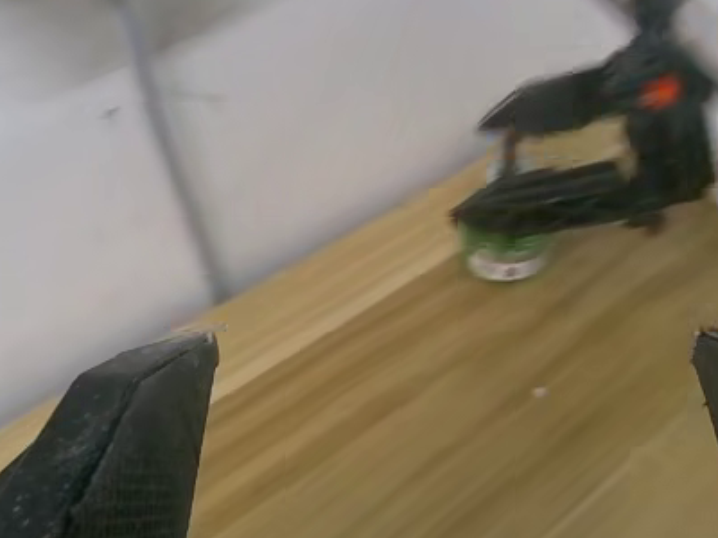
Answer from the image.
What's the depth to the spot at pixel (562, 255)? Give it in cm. ~36.1 cm
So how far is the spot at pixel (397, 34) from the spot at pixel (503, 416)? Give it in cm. ~22.0 cm
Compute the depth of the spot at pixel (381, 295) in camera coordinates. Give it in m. ~0.362 m
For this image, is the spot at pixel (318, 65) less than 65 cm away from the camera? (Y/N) Y
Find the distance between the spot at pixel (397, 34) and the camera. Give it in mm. ~396 mm
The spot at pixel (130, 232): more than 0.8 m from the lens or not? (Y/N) N
